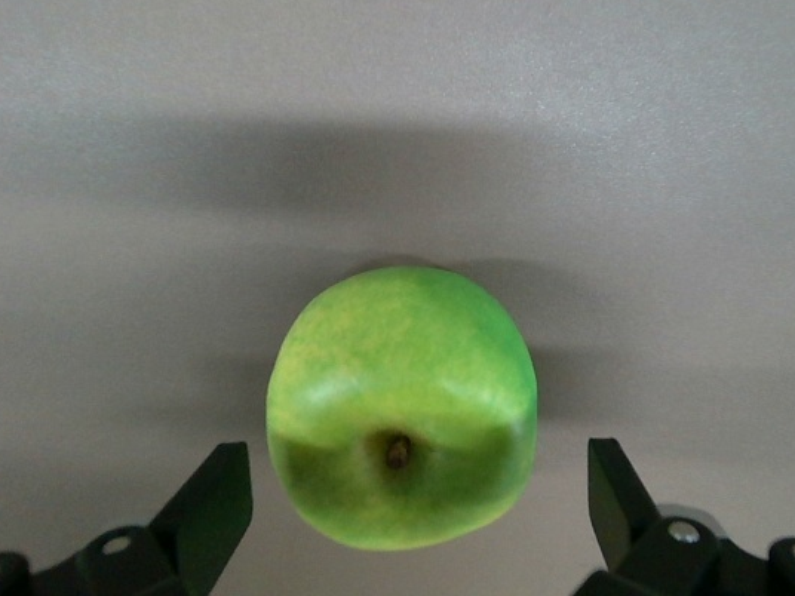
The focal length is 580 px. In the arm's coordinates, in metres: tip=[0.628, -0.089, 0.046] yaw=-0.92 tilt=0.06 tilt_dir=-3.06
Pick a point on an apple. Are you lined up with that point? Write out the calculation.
Apple: at (402, 392)
Spot straight below the gripper: (419, 451)
Offset right in the image ≈ -0.002 m
Offset up in the image ≈ 0.024 m
Image right, in the arm's axes = (cos(yaw), sin(yaw)) = (cos(-0.92), sin(-0.92)) = (0.606, -0.796)
Image up, in the arm's axes = (-sin(yaw), cos(yaw)) = (0.796, 0.606)
Move = offset right × image right + offset up × image up = -0.002 × (0.606, -0.796) + 0.024 × (0.796, 0.606) = (0.018, 0.016) m
Goal = tip + move = (0.628, -0.089) + (0.018, 0.016) = (0.646, -0.073) m
Distance to move = √(0.018² + 0.016²) = 0.024 m
Lined up (within 0.02 m)? 0.024 ≥ 0.02, so no
